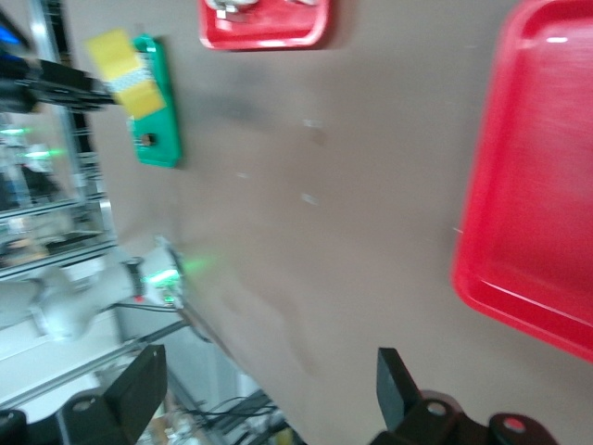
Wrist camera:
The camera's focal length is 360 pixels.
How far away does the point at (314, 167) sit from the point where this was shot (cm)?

Roughly 60.8 centimetres.

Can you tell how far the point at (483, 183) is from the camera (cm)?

Close to 38.4 centimetres.

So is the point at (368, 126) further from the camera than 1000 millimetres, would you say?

no

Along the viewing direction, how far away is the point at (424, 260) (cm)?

Maybe 49.8 centimetres.

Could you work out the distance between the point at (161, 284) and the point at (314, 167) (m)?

approx 0.806 metres

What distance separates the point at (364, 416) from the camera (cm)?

That's 68.7 centimetres.

